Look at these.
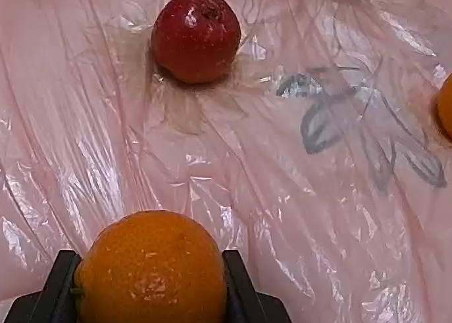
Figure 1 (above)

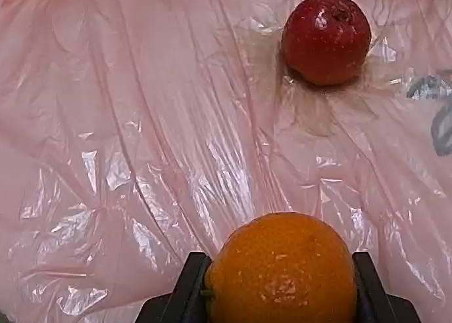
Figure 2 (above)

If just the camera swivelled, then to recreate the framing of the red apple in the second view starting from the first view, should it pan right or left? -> Left
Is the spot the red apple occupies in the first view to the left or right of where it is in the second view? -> Left
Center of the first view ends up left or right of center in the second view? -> Right
